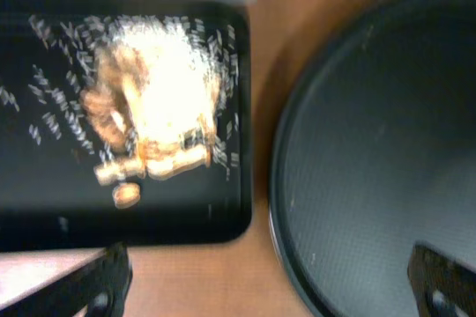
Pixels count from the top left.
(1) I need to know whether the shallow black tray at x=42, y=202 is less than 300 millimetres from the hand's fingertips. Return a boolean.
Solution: true
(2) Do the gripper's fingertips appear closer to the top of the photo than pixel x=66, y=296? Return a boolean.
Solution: true
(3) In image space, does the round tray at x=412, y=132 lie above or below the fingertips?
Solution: above
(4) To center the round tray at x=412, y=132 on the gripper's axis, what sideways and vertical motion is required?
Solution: right 13.0 centimetres / down 2.1 centimetres
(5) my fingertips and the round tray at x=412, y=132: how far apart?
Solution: about 21.9 centimetres
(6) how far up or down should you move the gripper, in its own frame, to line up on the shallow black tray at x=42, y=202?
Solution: down 6.2 centimetres
